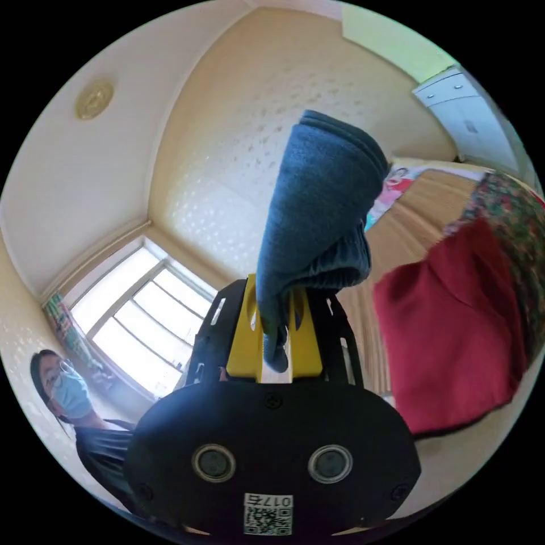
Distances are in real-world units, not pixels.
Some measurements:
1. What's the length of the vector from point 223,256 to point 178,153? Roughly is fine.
6 feet.
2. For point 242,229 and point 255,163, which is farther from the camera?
Point 242,229.
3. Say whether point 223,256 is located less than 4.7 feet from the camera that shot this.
No.
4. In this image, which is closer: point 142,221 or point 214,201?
Point 214,201.
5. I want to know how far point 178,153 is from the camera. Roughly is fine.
5 feet.
